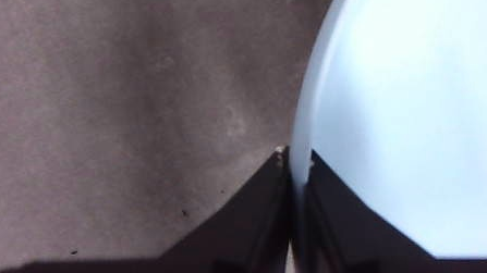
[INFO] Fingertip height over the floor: 0.223 m.
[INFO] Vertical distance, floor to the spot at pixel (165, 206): 0.000 m.
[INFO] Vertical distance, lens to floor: 0.357 m.
